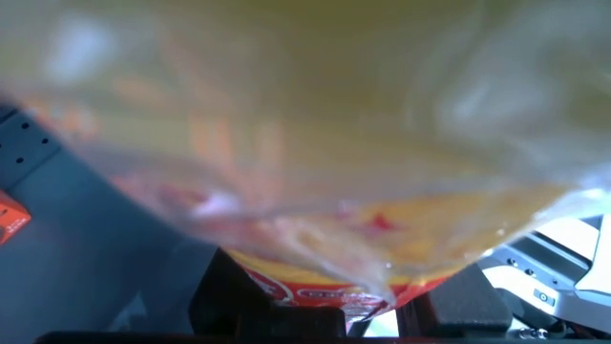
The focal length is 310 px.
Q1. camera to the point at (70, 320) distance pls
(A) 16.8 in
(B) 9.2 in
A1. B

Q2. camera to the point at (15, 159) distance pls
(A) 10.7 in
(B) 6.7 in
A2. A

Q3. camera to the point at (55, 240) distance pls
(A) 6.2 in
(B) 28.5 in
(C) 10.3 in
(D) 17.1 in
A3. C

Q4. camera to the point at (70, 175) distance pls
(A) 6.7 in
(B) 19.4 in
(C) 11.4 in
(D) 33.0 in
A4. C

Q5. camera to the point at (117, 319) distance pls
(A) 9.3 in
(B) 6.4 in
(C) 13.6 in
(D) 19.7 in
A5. A

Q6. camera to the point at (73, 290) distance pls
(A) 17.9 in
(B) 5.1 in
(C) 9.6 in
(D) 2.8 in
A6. C

